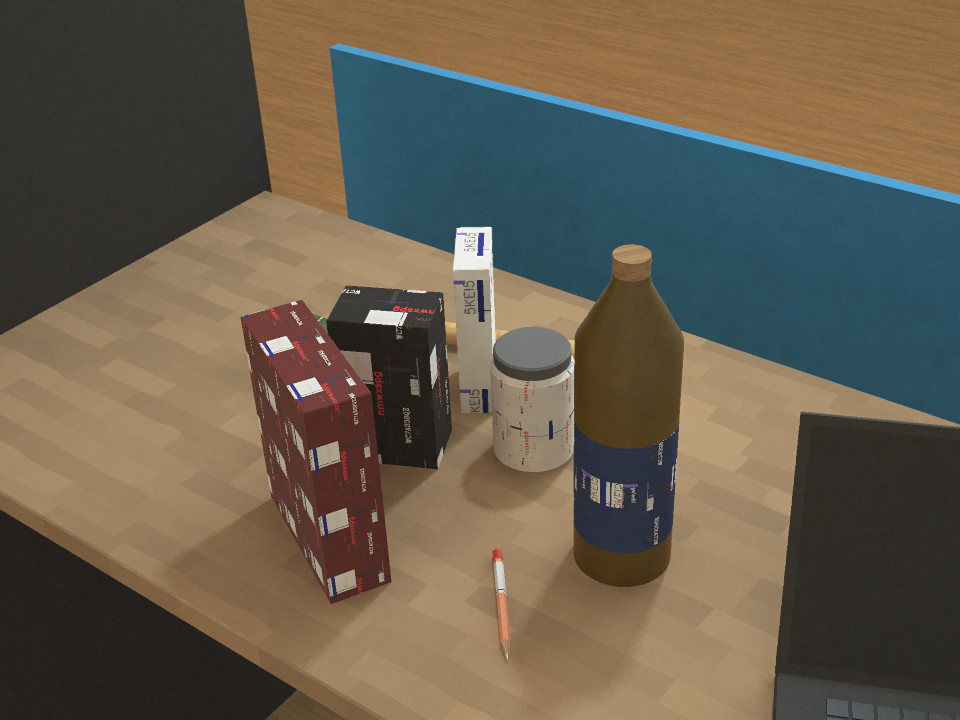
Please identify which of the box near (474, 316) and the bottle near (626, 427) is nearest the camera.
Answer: The bottle is nearer.
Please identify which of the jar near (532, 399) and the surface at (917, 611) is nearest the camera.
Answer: The surface at (917, 611) is nearer.
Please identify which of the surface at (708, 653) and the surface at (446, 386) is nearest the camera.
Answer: The surface at (708, 653) is nearer.
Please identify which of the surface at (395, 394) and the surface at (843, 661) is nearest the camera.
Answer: The surface at (843, 661) is nearer.
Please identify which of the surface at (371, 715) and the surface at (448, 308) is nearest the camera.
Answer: The surface at (371, 715) is nearer.
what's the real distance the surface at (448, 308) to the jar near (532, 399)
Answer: Estimated: 34.3 cm.
